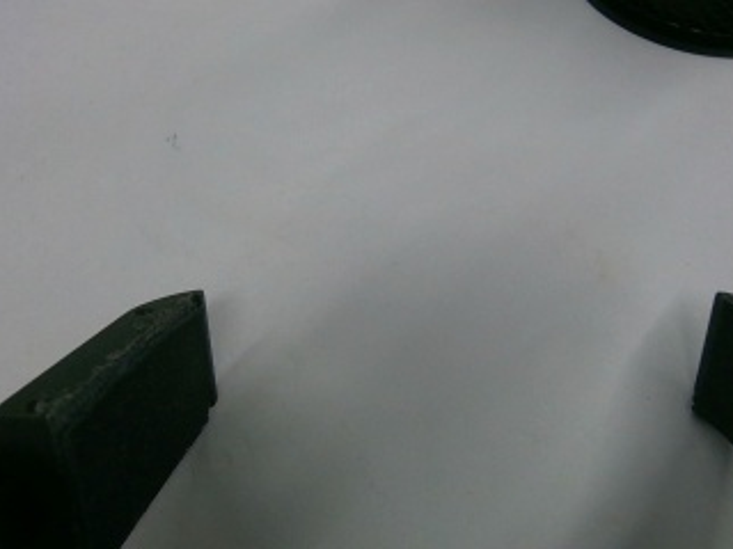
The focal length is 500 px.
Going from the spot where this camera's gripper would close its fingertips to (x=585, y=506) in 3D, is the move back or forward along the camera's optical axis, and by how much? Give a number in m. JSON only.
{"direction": "back", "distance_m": 0.024}

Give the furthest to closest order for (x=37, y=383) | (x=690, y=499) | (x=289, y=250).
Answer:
(x=289, y=250) > (x=690, y=499) > (x=37, y=383)

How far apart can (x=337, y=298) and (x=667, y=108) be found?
0.102 meters

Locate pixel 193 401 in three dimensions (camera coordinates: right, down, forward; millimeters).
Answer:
(-28, 21, 83)

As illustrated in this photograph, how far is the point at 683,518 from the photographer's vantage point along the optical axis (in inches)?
3.35

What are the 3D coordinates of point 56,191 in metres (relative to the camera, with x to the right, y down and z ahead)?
(-0.078, -0.021, 0.131)

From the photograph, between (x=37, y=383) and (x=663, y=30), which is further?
(x=663, y=30)

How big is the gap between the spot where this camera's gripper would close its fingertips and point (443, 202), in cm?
2.6

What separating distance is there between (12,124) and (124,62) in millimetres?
34

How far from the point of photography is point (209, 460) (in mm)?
99

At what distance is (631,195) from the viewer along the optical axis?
0.116m

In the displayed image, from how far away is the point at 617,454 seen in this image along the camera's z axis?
3.59 inches

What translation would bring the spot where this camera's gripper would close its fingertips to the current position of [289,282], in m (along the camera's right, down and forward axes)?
(-0.037, -0.006, 0.002)

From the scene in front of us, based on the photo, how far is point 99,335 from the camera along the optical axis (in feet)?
0.241

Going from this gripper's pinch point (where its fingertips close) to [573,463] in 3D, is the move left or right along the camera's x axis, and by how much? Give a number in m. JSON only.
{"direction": "right", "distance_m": 0.020}

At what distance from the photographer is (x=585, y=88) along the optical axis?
0.132 meters

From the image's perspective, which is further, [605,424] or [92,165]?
[92,165]

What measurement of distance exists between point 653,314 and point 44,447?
107 millimetres

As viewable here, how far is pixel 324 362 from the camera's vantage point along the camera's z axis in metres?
0.105

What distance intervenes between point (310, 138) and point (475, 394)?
0.078 meters

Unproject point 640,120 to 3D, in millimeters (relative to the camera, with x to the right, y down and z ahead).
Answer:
(73, -41, 126)

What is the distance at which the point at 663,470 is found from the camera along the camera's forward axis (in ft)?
0.292

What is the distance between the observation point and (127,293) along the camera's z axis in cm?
11.7

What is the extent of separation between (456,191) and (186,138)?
2.86 inches

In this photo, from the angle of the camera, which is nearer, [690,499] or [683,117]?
[690,499]

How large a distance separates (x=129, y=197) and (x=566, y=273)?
0.107m

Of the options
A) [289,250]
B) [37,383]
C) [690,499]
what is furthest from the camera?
[289,250]
